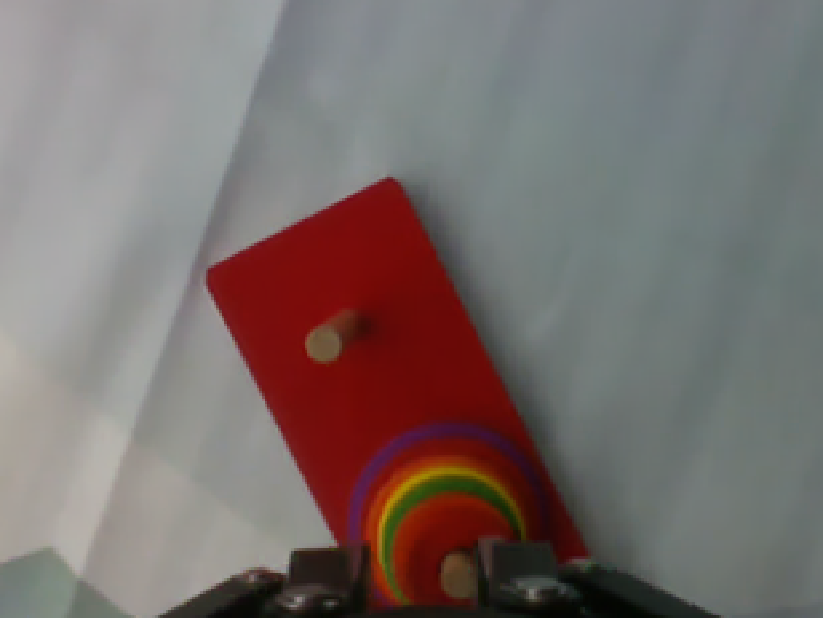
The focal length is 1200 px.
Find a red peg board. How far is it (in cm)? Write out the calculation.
Pixel: (348, 263)
Edges: (296, 461), (490, 364)
Size in the image = √((490 − 296)² + (461 − 364)²) = 217 px
Actual size ≈ 5.8 cm
Depth = focal length × actual size / size in the image = 1200 × 5.8 / 217 = 32.1 cm
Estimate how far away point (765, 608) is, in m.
0.336
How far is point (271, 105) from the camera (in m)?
0.334
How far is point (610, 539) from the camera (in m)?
0.335
